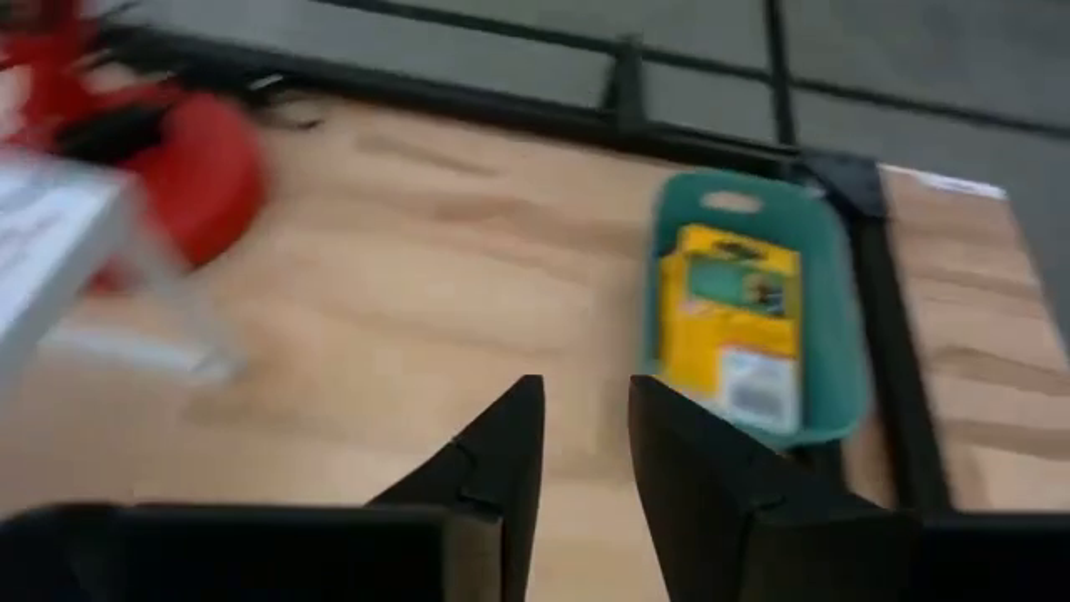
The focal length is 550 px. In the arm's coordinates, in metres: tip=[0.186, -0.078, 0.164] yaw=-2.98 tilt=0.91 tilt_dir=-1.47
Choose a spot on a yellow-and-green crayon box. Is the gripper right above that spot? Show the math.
Yellow-and-green crayon box: at (728, 321)
Spot straight below the gripper: (525, 536)
Offset right in the image ≈ 0.105 m
Offset up in the image ≈ 0.105 m
Image right, in the arm's axes = (cos(yaw), sin(yaw)) = (cos(-2.98), sin(-2.98)) = (-0.987, -0.161)
Image up, in the arm's axes = (-sin(yaw), cos(yaw)) = (0.161, -0.987)
Move = offset right · image right + offset up · image up = 0.105 · (-0.987, -0.161) + 0.105 · (0.161, -0.987) = (-0.087, -0.121) m
Goal = tip + move = (0.186, -0.078) + (-0.087, -0.121) = (0.099, -0.199) m
Distance to move = √((-0.087)² + (-0.121)²) = 0.149 m
Lined up (within 0.02 m)? 0.149 ≥ 0.02, so no
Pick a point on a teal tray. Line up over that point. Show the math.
Teal tray: at (831, 318)
Spot straight below the gripper: (525, 536)
Offset right in the image ≈ 0.156 m
Offset up in the image ≈ 0.102 m
Image right, in the arm's axes = (cos(yaw), sin(yaw)) = (cos(-2.98), sin(-2.98)) = (-0.987, -0.161)
Image up, in the arm's axes = (-sin(yaw), cos(yaw)) = (0.161, -0.987)
Move = offset right · image right + offset up · image up = 0.156 · (-0.987, -0.161) + 0.102 · (0.161, -0.987) = (-0.138, -0.126) m
Goal = tip + move = (0.186, -0.078) + (-0.138, -0.126) = (0.048, -0.204) m
Distance to move = √((-0.138)² + (-0.126)²) = 0.187 m
Lined up already (within 0.02 m)? 0.187 ≥ 0.02, so no
